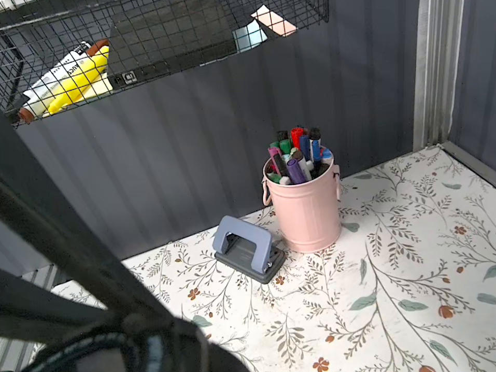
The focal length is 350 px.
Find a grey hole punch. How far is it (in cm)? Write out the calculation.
Pixel: (242, 242)
Edges: (216, 232), (281, 265)
Apparent size = sqrt((281 - 216)^2 + (265 - 232)^2) = 73 px
Real size: about 11.1 cm
Distance = focal length * real size / apparent size = 350 * 11.1 / 73 = 53.2 cm
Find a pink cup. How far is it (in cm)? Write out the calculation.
Pixel: (307, 214)
Edges: (274, 206), (337, 206)
Apparent size = 337 - 274 = 63 px
Real size: about 8.6 cm
Distance = focal length * real size / apparent size = 350 * 8.6 / 63 = 47.8 cm
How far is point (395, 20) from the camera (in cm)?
55.4
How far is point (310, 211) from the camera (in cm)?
46.0
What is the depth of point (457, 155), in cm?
58.9
